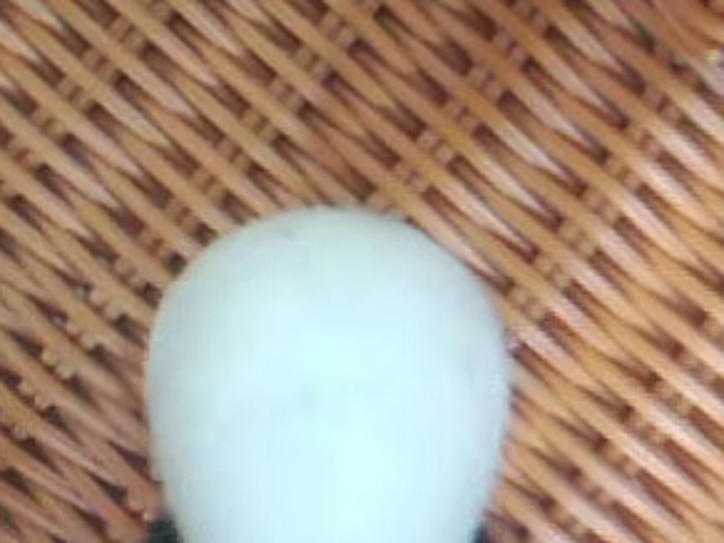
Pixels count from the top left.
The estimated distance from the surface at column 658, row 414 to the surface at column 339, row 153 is 2.0 inches.
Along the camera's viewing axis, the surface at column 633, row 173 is 6.2 inches out.
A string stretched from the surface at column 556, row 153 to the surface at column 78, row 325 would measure 2.4 inches.
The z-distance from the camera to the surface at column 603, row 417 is 6.3 inches.
